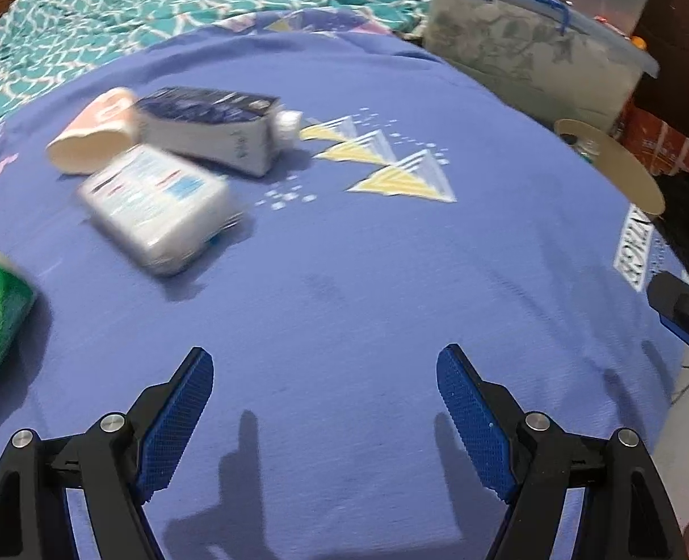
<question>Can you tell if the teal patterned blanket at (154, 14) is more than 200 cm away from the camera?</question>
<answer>No</answer>
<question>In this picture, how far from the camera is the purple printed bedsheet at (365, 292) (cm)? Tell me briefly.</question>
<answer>About 19.1 cm from the camera.</answer>
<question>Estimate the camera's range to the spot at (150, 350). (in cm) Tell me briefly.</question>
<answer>15.5 cm from the camera.</answer>
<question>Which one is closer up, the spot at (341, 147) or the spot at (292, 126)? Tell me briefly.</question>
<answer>the spot at (292, 126)</answer>
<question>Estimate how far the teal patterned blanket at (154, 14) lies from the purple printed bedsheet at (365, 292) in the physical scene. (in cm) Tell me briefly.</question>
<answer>Somewhere around 105.2 cm.</answer>
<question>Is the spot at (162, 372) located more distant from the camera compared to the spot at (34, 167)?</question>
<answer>No</answer>
